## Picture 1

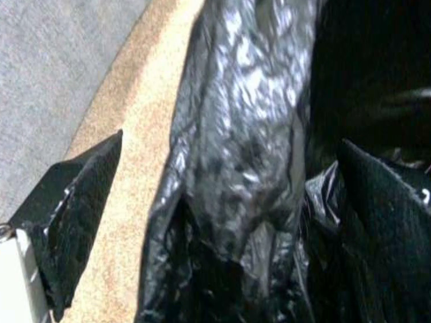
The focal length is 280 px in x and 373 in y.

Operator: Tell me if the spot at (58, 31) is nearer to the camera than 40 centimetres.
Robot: Yes.
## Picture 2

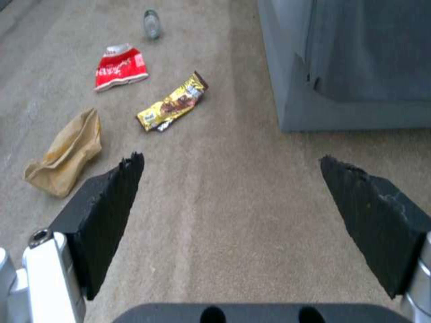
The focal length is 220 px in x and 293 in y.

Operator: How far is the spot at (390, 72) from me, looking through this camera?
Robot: Roughly 34.7 centimetres.
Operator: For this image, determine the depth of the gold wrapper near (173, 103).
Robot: Roughly 61.8 centimetres.
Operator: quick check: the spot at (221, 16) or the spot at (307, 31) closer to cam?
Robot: The spot at (307, 31).
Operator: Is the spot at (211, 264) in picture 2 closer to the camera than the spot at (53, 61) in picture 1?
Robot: No.
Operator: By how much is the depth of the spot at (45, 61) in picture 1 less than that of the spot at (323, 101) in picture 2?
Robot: 18.0 centimetres.
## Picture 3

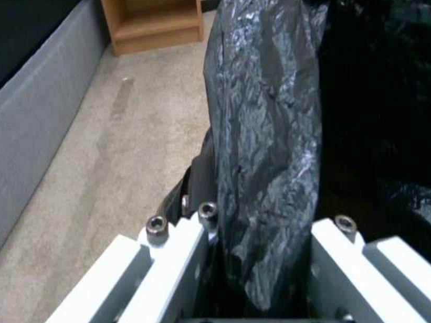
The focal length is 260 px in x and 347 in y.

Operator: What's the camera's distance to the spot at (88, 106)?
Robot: Roughly 87.0 centimetres.
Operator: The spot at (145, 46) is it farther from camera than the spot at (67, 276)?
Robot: Yes.
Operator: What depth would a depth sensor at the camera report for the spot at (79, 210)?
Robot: Roughly 58.4 centimetres.
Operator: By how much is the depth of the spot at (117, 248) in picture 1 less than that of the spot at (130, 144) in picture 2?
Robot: 22.8 centimetres.
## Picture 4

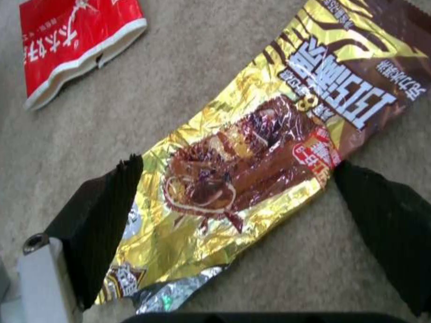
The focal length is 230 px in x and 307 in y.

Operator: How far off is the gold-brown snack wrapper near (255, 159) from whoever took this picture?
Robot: Roughly 11.6 centimetres.
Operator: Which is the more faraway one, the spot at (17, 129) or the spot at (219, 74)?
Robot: The spot at (17, 129).
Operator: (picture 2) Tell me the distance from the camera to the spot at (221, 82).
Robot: Roughly 66.9 centimetres.
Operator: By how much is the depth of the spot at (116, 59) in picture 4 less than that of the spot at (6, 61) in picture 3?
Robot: 38.5 centimetres.
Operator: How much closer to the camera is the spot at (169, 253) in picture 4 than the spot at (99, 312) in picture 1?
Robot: 20.9 centimetres.
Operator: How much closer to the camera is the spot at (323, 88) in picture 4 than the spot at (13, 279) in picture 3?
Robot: 37.8 centimetres.
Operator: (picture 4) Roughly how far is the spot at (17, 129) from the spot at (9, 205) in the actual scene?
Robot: Roughly 8.0 centimetres.
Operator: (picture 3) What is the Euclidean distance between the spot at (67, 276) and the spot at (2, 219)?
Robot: Roughly 19.3 centimetres.
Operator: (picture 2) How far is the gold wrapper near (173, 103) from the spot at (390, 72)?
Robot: Roughly 48.2 centimetres.
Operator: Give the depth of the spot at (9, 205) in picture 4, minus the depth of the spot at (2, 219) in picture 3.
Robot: -31.5 centimetres.
